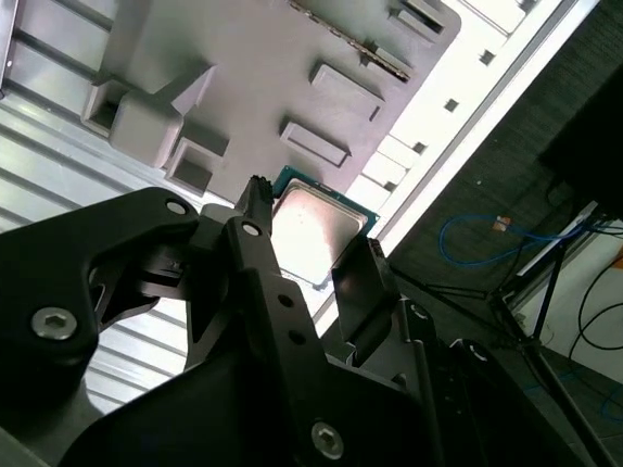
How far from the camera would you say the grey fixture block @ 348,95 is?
Around 31.9 cm

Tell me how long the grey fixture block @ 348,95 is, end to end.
Around 5.7 cm

